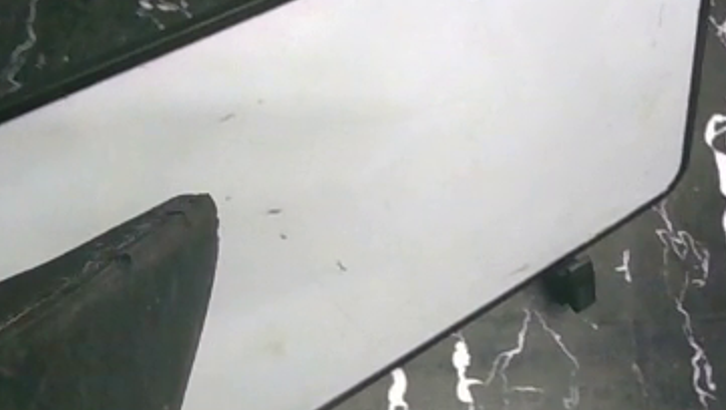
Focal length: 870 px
> From the camera, how far is the point at [363, 334]?
roughly 0.365 meters
> From where the camera is, is the point at [278, 93] the more distant one compared to the point at [208, 382]?
no
> How far does the camera sit from the point at [51, 201]?
roughly 0.249 meters
> distance from the point at [278, 93] to the point at [208, 382]?
roughly 0.121 meters
> quick check: the point at [690, 290] or the point at [521, 61] closer to cam?
the point at [521, 61]
